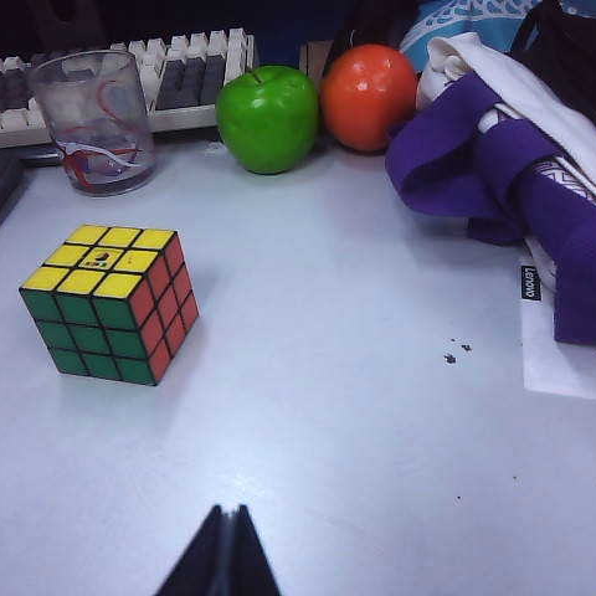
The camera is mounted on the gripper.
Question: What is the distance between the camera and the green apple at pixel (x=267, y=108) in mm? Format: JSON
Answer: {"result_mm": 408}

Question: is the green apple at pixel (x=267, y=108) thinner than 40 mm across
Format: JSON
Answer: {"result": false}

